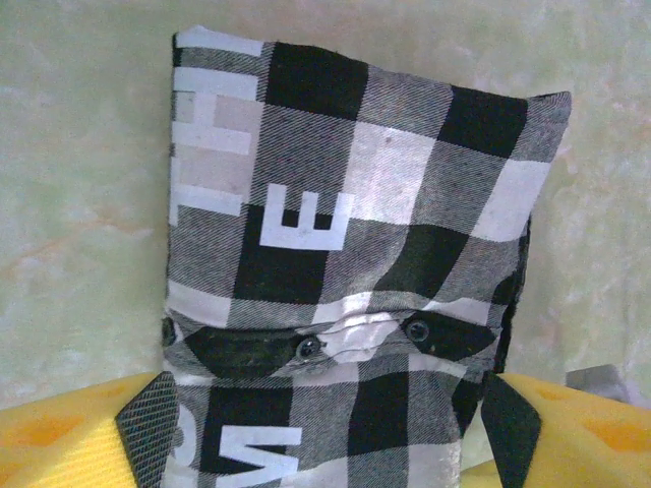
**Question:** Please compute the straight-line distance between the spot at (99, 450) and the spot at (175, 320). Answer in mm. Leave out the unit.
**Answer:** 105

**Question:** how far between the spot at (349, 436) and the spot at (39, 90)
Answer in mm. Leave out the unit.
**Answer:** 211

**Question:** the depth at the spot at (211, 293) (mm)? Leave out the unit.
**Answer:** 160

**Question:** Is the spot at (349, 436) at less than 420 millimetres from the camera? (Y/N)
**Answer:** Y

